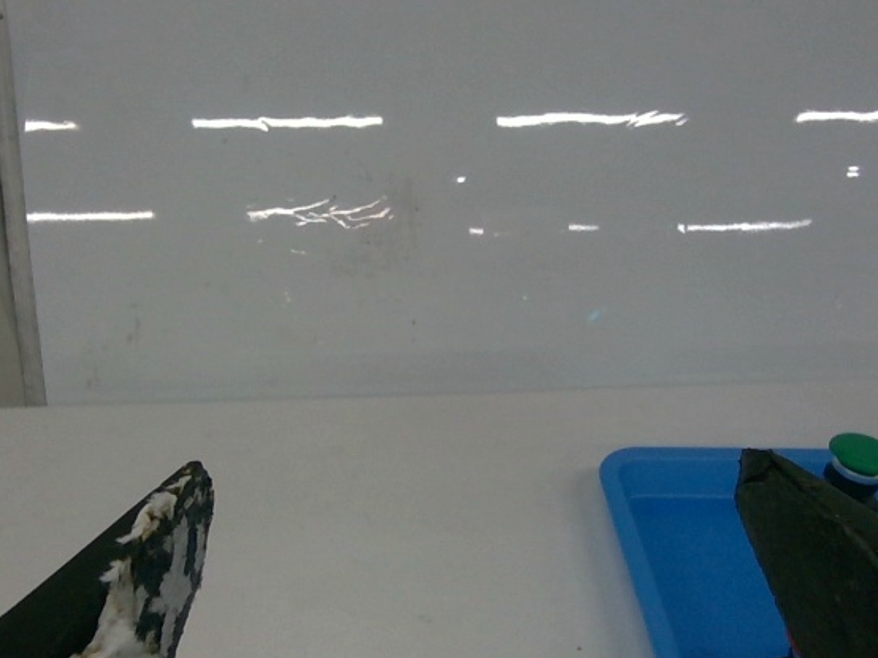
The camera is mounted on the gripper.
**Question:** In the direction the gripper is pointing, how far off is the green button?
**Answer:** 237mm ahead.

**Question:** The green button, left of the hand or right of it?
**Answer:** The answer is right.

